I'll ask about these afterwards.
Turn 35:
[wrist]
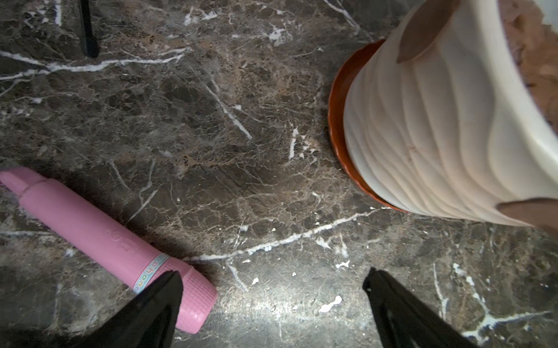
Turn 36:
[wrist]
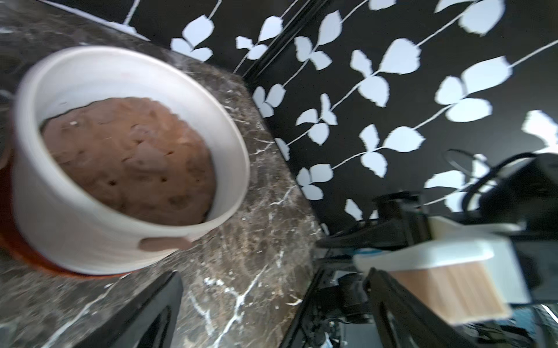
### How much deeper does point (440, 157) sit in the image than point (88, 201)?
Roughly 19 inches

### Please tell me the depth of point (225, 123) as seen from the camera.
Roughly 11 inches

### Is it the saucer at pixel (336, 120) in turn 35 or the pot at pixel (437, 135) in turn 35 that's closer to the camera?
The pot

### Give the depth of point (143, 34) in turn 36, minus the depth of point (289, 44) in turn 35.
9 inches

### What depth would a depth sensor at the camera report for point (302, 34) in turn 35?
Roughly 11 inches

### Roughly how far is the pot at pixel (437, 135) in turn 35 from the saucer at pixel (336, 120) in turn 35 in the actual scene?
Roughly 5 inches

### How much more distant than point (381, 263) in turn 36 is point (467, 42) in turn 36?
Roughly 15 inches

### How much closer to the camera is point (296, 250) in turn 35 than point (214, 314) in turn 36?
3 inches

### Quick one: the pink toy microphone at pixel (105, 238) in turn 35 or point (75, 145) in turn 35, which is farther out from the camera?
Point (75, 145) in turn 35

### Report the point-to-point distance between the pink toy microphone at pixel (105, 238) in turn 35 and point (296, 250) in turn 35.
Roughly 8 inches

